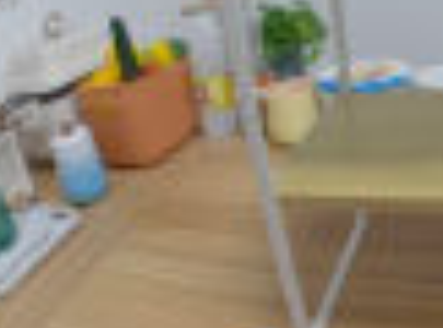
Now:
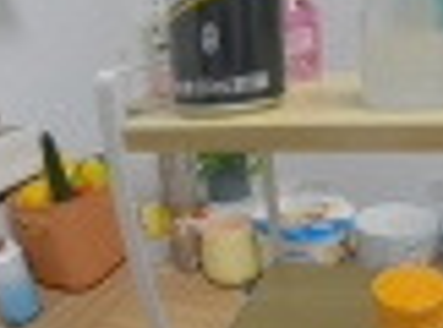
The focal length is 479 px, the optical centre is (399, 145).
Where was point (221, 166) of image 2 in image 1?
[278, 57]
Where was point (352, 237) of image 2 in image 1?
[410, 95]
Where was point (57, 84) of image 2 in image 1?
out of view
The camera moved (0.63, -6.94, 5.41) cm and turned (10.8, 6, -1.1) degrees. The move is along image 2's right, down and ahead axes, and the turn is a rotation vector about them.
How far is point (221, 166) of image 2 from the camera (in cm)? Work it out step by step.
Match in image 1: (278, 57)
Lens distortion: too large to triangulate
Estimated depth ≈ 138.4 cm
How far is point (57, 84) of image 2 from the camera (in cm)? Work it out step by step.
Match in image 1: out of view, so can't triangulate
Estimated depth ≈ 95.4 cm
